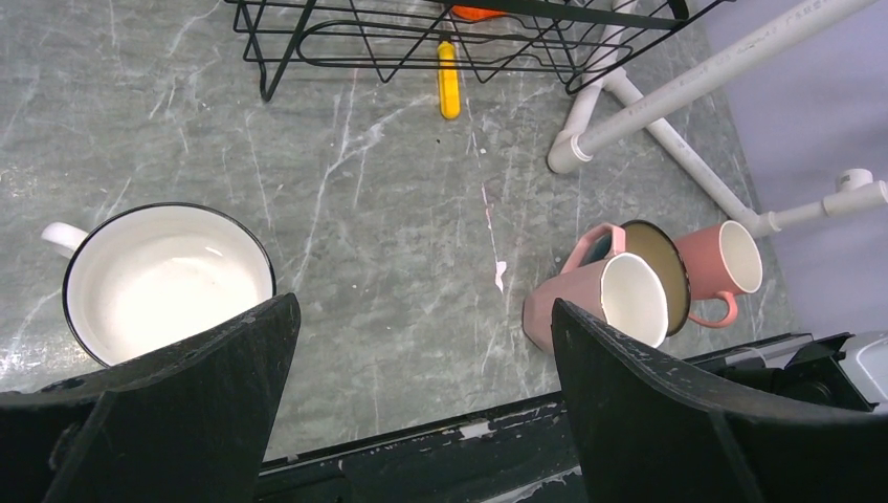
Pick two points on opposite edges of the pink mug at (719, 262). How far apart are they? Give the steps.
Physical size ≈ 10.4 cm
Edge pixels: (713, 226), (731, 322)
Size in the image = sqrt((731 - 713)^2 + (322 - 226)^2) = 98 px
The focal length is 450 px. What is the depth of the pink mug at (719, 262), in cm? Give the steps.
Depth = focal length * physical size / size in the image = 450 * 10.4 / 98 = 47.8 cm
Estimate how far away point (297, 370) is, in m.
0.332
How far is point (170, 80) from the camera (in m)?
0.338
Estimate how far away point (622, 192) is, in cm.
58.5
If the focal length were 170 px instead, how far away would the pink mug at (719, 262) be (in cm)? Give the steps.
Depth = focal length * physical size / size in the image = 170 * 10.4 / 98 = 18.0 cm
